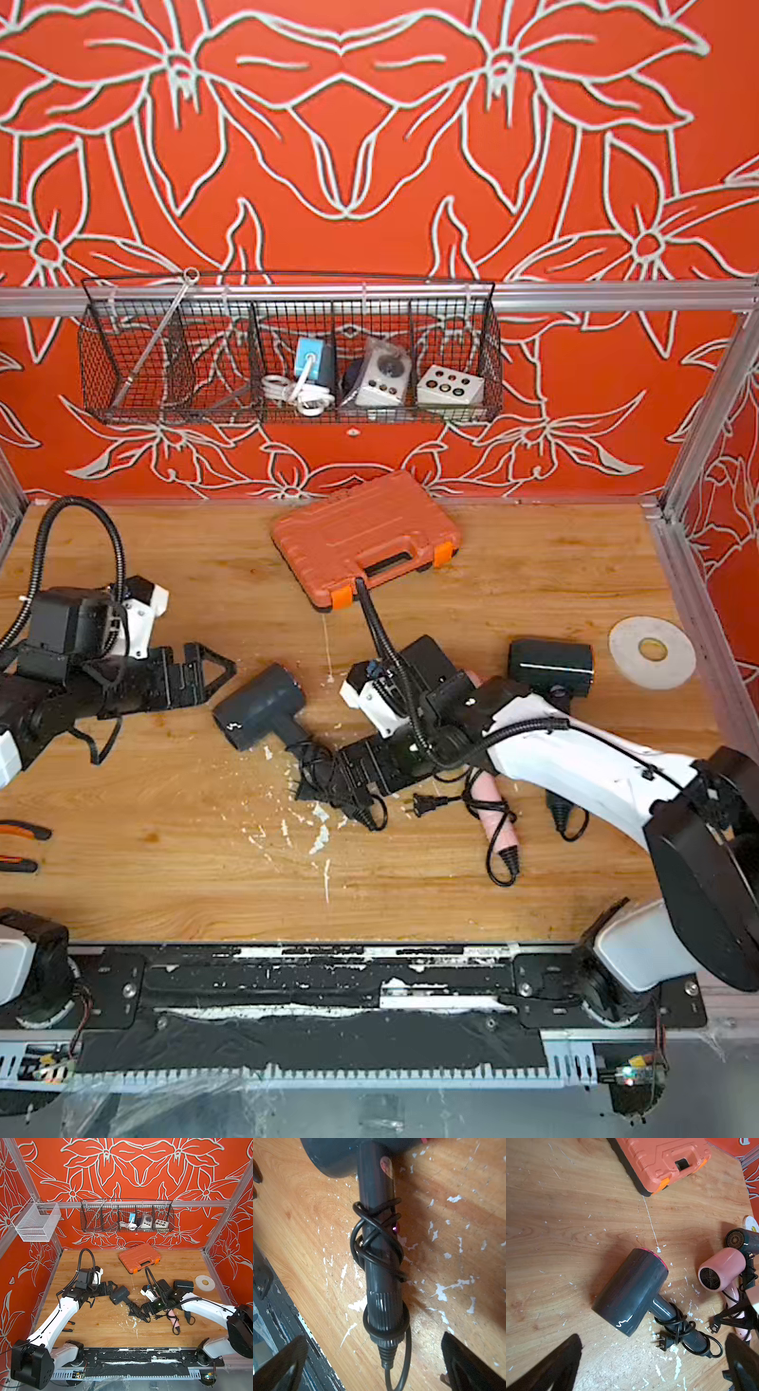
- How far to the left or right of where the gripper is pointing is the hair dryer located at (x=634, y=1289)?
- left: 2.5 centimetres
- how far do I still have to push forward to be even with the hair dryer located at (x=634, y=1289)
- 9.8 centimetres
